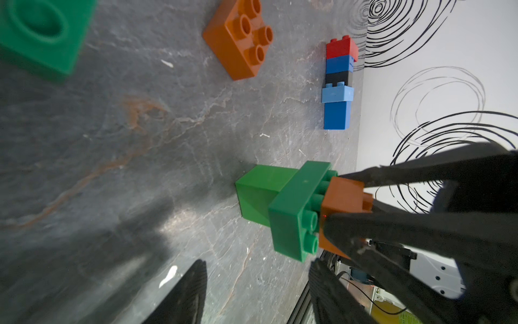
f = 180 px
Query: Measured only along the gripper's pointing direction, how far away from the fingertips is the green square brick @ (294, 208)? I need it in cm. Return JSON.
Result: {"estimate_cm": 1.3}
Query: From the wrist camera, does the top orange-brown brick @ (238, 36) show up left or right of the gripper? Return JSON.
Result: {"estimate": "left"}
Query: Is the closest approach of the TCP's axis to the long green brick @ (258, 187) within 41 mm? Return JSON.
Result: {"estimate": true}
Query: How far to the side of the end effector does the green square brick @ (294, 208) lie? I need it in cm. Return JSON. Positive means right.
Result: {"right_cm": 1.9}
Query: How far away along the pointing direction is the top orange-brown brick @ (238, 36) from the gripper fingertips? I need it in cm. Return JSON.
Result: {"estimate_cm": 5.4}
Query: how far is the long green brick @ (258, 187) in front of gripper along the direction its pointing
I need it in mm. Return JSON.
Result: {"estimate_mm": 42}
